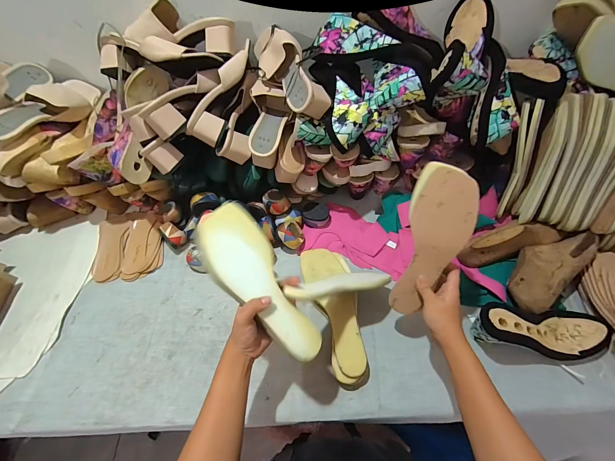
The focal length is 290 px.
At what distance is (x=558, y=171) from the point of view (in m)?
0.543

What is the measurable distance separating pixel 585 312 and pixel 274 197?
644 millimetres

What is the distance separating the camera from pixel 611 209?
527mm

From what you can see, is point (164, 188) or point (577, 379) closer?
point (577, 379)

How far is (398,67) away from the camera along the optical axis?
1.662 feet

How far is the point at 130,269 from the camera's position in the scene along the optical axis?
2.158ft

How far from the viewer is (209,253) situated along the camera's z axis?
389 mm

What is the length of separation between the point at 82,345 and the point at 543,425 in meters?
1.199

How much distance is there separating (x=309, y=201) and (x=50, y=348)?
609 millimetres

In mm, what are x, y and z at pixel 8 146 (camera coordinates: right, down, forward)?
(-572, -160, 558)

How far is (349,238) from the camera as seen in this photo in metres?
0.658

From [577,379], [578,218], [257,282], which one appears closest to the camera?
[257,282]

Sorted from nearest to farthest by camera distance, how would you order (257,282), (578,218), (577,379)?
(257,282)
(577,379)
(578,218)

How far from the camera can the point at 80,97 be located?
0.644m

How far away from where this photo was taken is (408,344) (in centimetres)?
53.9

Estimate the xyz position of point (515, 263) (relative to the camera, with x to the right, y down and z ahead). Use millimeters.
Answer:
(407, 65, 570)

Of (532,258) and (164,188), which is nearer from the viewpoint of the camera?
(532,258)

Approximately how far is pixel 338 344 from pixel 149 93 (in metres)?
0.600

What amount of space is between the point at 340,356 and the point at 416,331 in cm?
15.3

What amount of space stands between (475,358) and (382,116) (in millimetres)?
422

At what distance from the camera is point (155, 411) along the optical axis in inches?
20.11

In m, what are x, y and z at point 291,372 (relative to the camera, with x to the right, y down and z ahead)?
(-0.029, 0.258, 0.532)

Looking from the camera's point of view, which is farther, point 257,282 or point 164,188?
point 164,188
